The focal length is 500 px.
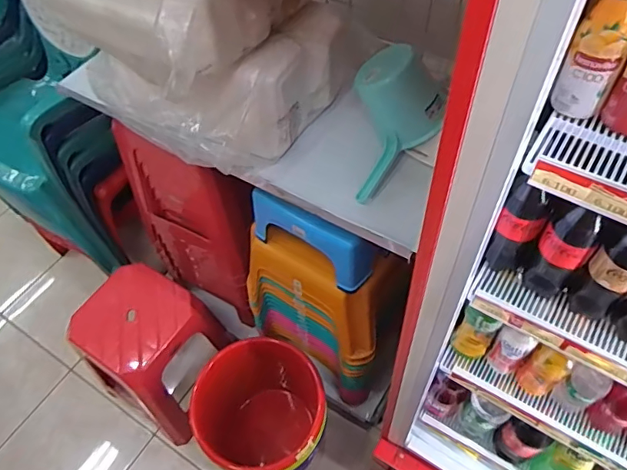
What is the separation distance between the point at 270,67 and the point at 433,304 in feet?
1.457

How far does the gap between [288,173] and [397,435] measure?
0.634 meters

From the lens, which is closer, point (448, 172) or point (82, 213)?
point (448, 172)

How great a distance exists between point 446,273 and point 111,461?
1.401 metres

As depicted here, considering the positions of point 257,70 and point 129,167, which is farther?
point 129,167

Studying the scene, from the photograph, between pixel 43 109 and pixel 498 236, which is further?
pixel 43 109

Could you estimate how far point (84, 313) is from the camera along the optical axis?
1322mm

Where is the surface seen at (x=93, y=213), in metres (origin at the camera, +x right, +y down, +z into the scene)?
(-0.621, -0.062, 1.410)

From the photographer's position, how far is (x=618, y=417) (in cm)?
74.1

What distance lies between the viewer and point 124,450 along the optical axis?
60.48 inches

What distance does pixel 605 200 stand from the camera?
18.04 inches

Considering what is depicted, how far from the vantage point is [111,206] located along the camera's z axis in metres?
1.415

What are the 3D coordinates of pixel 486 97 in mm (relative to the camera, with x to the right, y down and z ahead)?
(124, -99, 359)

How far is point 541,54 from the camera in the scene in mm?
314

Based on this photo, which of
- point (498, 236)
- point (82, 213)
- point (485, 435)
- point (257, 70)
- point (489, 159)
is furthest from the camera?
point (82, 213)

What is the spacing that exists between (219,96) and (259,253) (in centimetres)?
44.7

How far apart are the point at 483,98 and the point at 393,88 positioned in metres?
0.496

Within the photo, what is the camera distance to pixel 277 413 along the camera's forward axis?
56.91 inches

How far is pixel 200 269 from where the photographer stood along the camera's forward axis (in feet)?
5.198

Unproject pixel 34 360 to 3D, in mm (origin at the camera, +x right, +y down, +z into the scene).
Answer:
(-926, 418, 1661)

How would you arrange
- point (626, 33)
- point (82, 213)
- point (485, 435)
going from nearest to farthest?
point (626, 33)
point (485, 435)
point (82, 213)

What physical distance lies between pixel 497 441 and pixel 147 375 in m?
0.829

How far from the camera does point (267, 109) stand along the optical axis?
0.799 m
